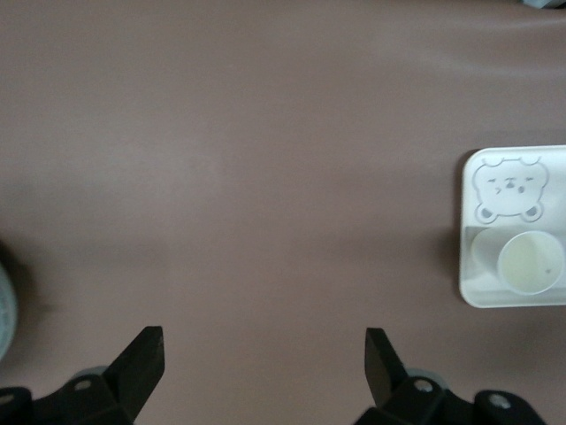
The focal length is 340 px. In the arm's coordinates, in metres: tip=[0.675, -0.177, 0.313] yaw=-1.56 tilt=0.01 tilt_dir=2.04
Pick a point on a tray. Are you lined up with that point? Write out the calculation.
Tray: pixel (468, 266)
Where the gripper would land: (280, 240)
Offset right in the picture ≈ 0.262 m
Offset up in the picture ≈ -0.042 m
Picture right, in the arm's axes = (cos(yaw), sin(yaw)) = (cos(-1.56), sin(-1.56)) = (0.011, -1.000)
Picture up, in the arm's axes = (-sin(yaw), cos(yaw)) = (1.000, 0.011)
Move = offset right × picture right + offset up × picture up = 0.262 × (0.011, -1.000) + (-0.042) × (1.000, 0.011) = (-0.039, -0.262) m
Target = tip + move = (0.675, -0.177) + (-0.039, -0.262) = (0.636, -0.439) m
Length of the move = √((-0.039)² + (-0.262)²) = 0.265 m
Lined up (within 0.02 m)? 0.265 ≥ 0.02, so no
